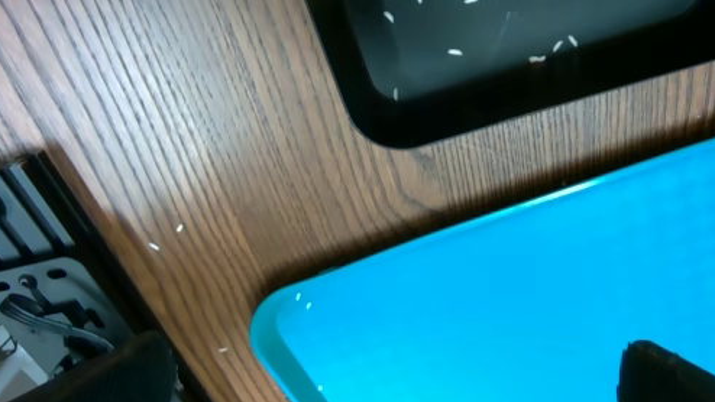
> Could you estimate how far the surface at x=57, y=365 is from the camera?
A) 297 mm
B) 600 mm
A
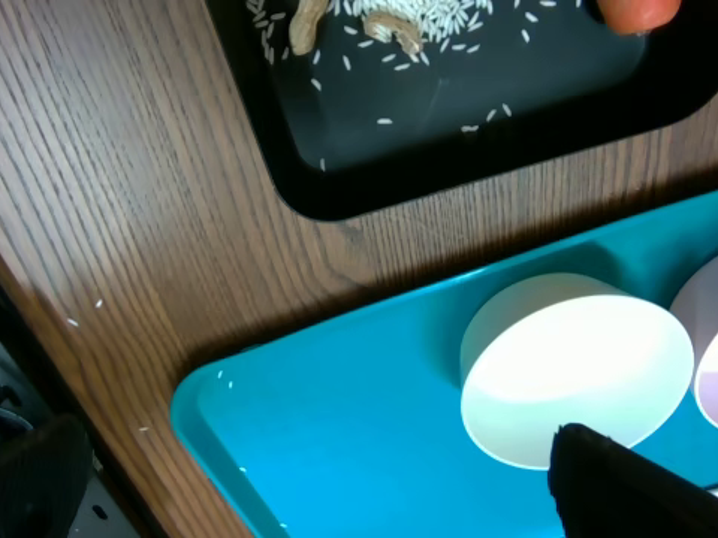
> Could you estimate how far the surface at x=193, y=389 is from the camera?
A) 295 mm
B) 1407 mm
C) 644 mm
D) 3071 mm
A
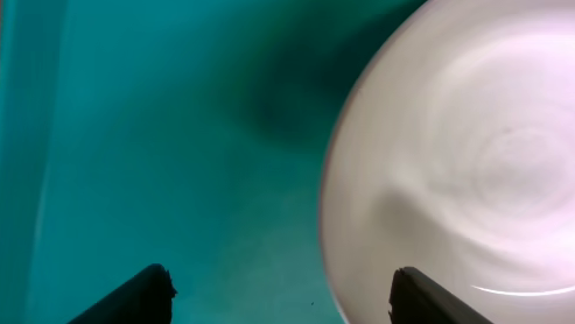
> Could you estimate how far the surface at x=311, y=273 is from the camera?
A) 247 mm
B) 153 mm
B
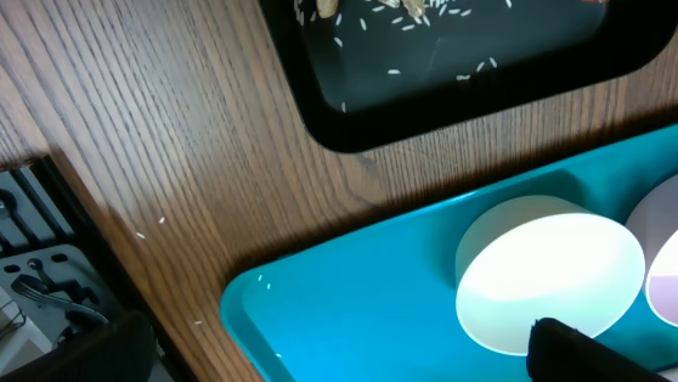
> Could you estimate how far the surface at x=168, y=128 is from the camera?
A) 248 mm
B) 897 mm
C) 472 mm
A
